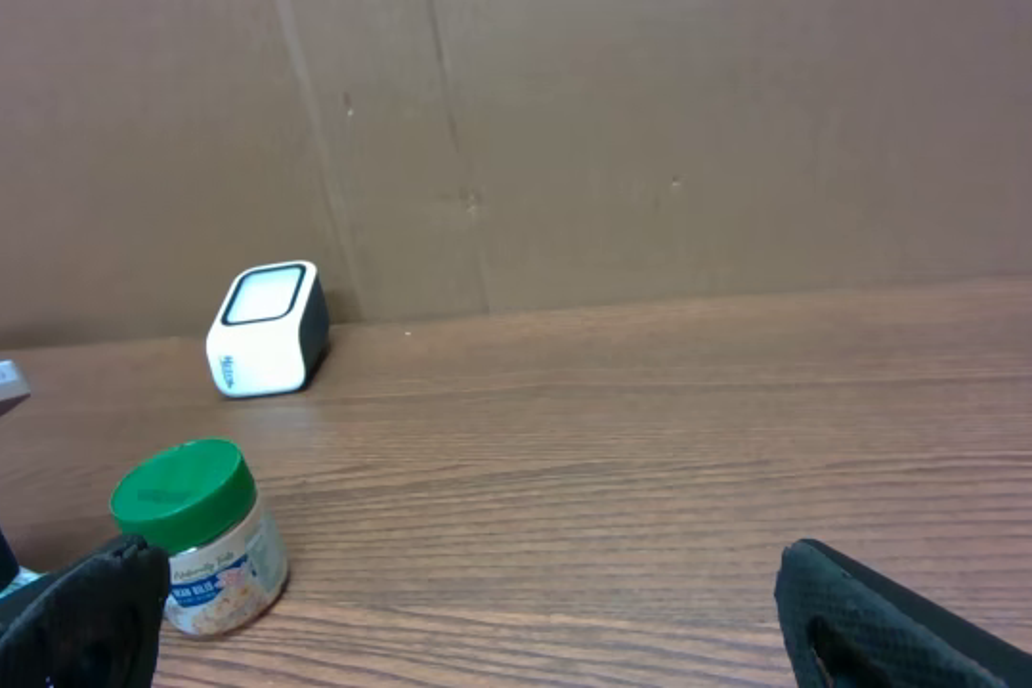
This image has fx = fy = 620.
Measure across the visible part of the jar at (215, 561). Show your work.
Actual span ≈ 10.1 cm
Edge pixels: (161, 453), (246, 622)
Span in pixels = √((246 − 161)² + (622 − 453)²) = 189 px
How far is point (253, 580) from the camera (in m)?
0.324
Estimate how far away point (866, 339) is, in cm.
48.3
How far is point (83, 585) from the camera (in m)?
0.077
